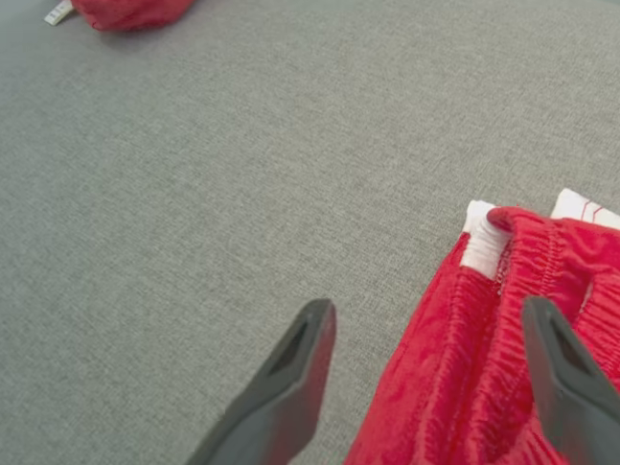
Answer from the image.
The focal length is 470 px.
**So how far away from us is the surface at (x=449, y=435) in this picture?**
Approx. 12.2 cm

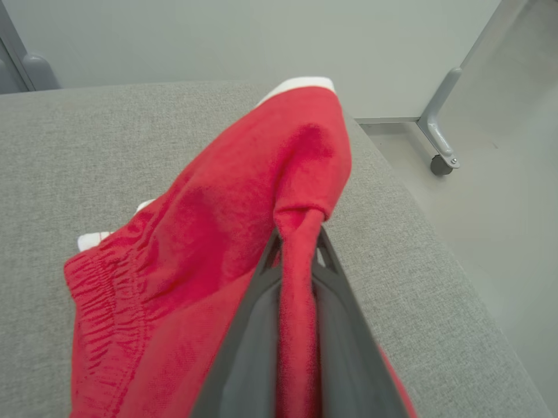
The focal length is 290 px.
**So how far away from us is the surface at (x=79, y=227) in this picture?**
Approx. 18.4 cm

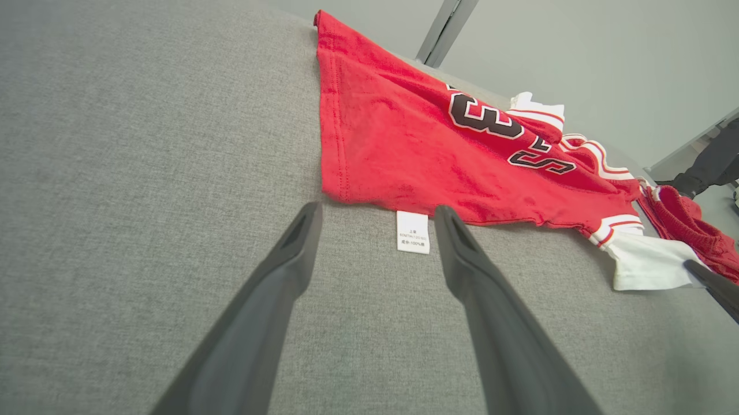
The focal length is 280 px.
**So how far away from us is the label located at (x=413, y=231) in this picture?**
Approx. 20.7 cm

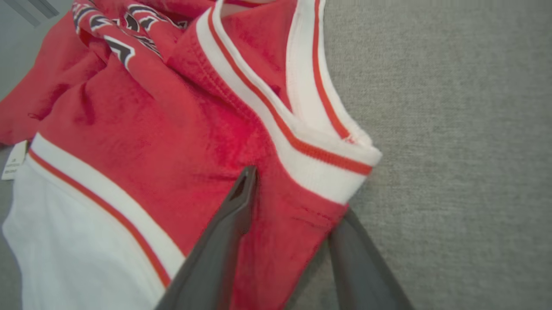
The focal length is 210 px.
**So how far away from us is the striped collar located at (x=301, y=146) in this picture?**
Approx. 8.4 cm

